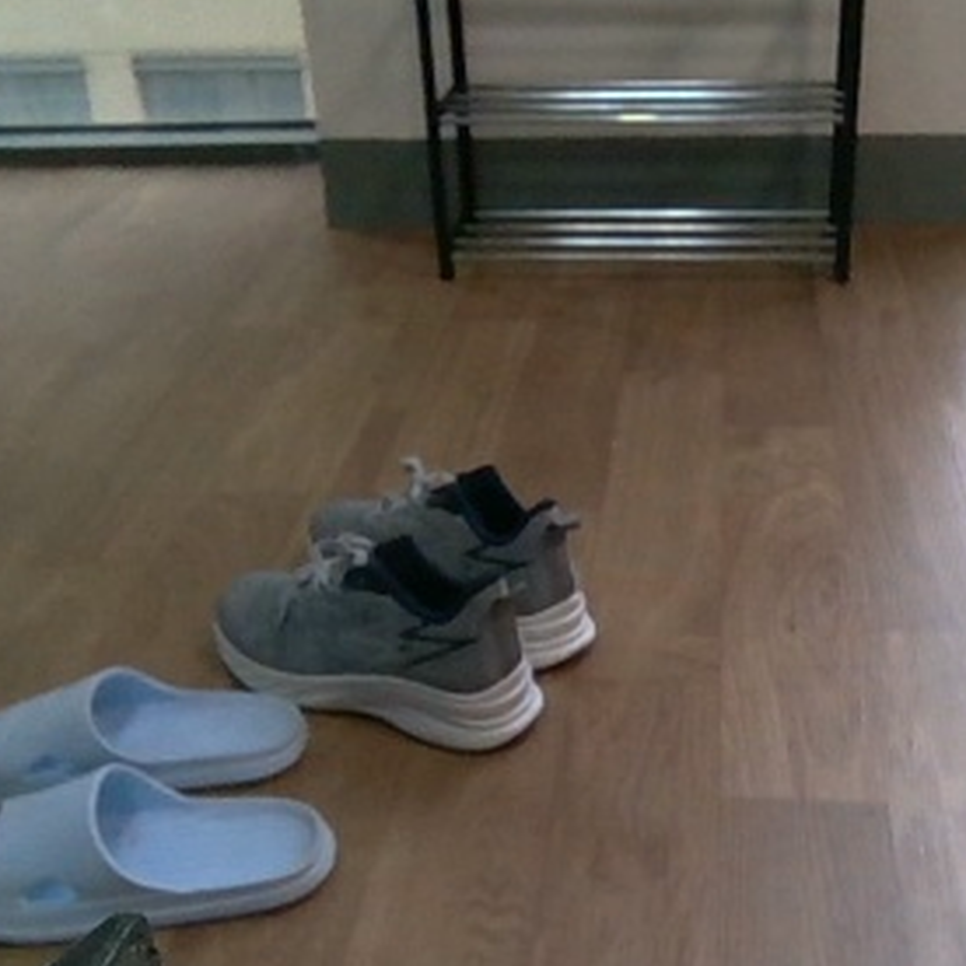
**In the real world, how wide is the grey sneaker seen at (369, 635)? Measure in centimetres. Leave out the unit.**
11.9

